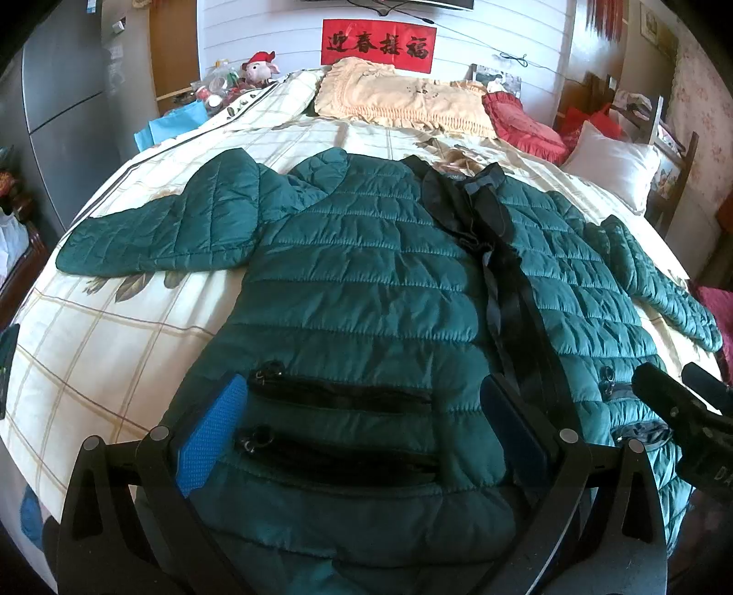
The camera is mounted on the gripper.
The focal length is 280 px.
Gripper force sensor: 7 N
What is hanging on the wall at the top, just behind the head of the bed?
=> A red banner with Chinese characters
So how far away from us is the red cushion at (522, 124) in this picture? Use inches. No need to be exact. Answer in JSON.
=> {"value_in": 31}
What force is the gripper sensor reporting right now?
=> The gripper force sensor is reporting 7 N.
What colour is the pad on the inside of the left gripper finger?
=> Blue
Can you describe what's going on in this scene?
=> A quilted, padded coat is spread out face up on a bed with a pale plaid cover, its sleeves stretched to both sides. Pillows, a soft toy and other belongings sit around the far edge of the bed, against a white panelled wall. Black gripper parts reach in from the bottom and right of the view.
